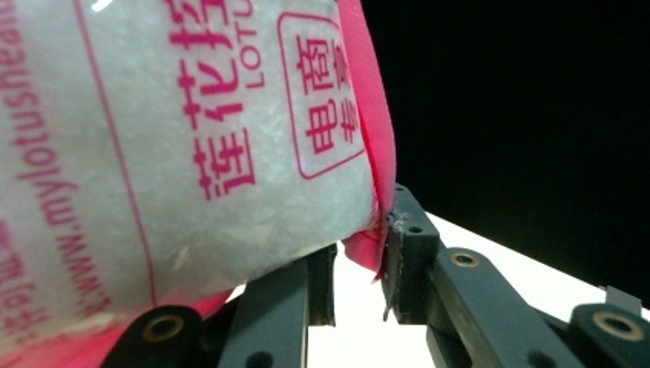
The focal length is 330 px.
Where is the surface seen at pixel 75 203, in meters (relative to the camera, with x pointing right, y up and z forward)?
(-0.035, -0.003, 0.046)

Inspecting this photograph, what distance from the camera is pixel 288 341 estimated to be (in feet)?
0.171

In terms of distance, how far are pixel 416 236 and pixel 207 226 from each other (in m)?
0.044

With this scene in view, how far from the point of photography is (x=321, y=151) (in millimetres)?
67

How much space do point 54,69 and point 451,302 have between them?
74 millimetres

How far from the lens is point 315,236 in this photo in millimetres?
71

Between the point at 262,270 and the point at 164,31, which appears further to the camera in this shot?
the point at 262,270

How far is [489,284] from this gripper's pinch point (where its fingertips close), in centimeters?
5.6

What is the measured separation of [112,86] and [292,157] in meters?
0.030

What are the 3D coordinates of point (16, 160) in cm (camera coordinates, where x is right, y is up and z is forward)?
(-4.0, 0.3, 4.2)

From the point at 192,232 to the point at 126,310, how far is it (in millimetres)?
18

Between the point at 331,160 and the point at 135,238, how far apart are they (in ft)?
0.125

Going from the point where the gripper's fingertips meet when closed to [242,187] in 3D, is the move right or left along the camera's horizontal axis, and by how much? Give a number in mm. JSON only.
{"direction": "left", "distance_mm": 24}

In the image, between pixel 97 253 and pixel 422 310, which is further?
pixel 422 310

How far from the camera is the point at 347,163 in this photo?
7.2 cm

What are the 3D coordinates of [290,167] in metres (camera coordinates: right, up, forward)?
(-0.007, 0.003, 0.064)

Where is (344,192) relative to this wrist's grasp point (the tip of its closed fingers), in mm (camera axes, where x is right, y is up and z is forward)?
(-5, 6, -41)

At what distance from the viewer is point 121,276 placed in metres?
0.054

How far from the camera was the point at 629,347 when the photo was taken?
0.050m

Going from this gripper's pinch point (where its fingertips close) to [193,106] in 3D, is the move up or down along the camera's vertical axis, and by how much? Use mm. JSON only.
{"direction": "up", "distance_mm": 19}

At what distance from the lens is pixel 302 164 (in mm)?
65

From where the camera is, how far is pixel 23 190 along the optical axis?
0.143ft

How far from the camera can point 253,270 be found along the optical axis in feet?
0.215

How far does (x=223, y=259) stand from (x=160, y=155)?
2.2 centimetres
